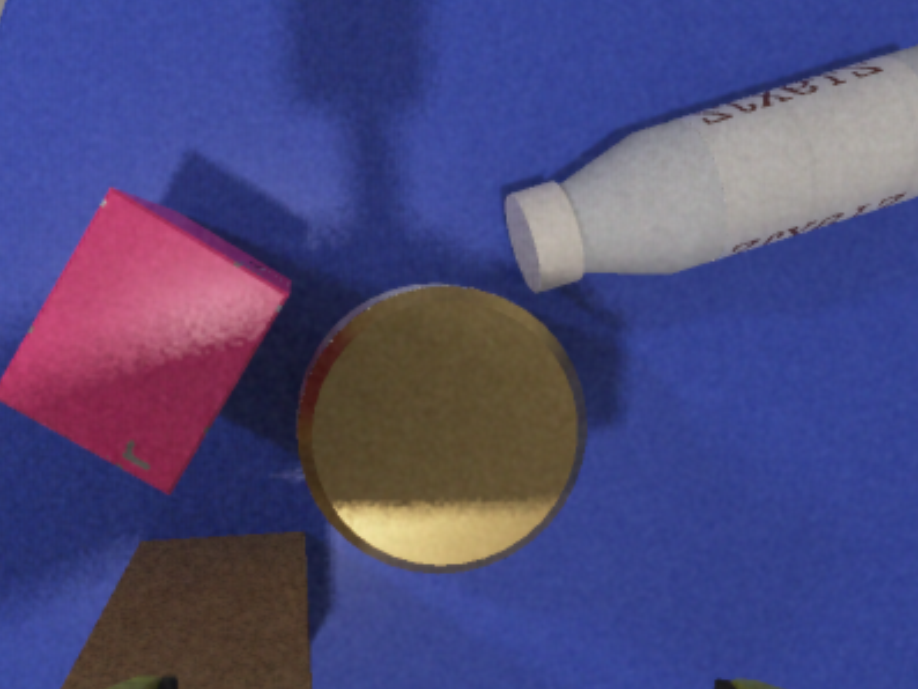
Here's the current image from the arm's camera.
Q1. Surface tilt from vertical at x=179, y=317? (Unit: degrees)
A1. 90

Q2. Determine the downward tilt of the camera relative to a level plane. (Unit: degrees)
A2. 79

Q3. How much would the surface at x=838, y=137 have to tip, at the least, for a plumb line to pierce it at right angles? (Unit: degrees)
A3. 9

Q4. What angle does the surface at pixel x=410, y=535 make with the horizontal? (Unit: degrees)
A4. 0

